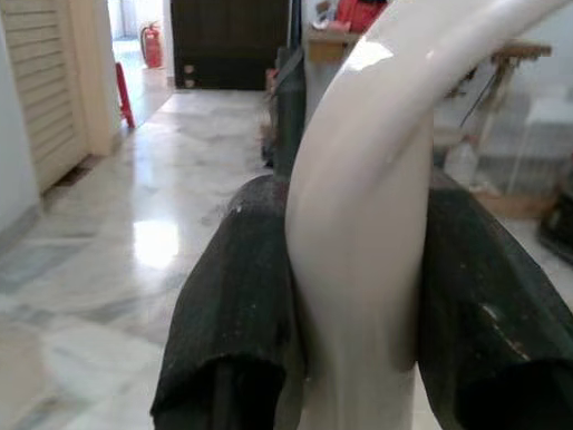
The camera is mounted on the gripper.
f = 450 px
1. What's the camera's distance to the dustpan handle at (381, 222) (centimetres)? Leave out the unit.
6.1
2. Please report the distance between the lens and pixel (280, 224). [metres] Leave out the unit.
0.073
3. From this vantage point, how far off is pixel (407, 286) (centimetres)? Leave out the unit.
6.7
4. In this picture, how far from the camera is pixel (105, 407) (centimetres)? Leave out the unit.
97.5
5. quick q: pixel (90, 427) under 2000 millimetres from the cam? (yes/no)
Yes
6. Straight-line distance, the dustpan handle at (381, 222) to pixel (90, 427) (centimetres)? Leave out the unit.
105.8
